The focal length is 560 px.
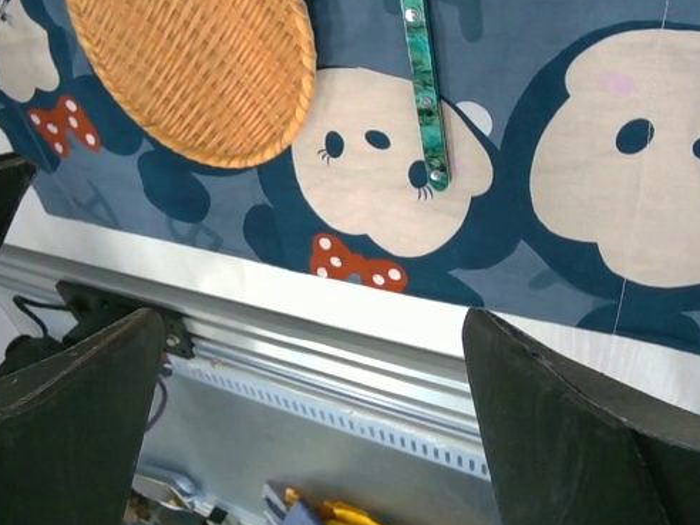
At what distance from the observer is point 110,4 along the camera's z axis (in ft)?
1.096

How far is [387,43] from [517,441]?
0.751 feet

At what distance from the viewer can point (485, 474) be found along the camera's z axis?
0.511m

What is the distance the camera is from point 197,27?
0.325 m

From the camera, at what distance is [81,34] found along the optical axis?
0.349 meters

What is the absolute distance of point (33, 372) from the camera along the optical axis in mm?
93

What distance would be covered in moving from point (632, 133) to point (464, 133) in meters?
0.081

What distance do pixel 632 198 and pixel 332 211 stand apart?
0.603 feet

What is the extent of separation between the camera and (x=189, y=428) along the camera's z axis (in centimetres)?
77.4

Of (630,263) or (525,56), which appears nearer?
(525,56)

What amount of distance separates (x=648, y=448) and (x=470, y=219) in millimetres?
276

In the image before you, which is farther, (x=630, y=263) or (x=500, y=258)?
(x=500, y=258)

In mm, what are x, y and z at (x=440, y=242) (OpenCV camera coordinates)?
(57, -13, 359)

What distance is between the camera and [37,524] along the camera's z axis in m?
0.082

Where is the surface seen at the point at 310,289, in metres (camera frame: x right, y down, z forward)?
(-0.032, 0.022, 0.455)

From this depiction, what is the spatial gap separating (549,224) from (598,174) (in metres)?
0.041

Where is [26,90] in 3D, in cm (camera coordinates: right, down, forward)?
(-27.1, -14.4, 44.6)

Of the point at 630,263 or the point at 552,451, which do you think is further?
the point at 630,263

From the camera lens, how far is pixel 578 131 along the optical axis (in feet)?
0.896

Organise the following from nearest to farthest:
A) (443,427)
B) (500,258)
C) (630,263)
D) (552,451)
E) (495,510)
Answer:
(552,451)
(630,263)
(500,258)
(443,427)
(495,510)

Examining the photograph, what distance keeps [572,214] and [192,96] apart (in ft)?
0.801

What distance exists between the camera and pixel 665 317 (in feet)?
1.057

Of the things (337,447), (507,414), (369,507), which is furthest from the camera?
(369,507)
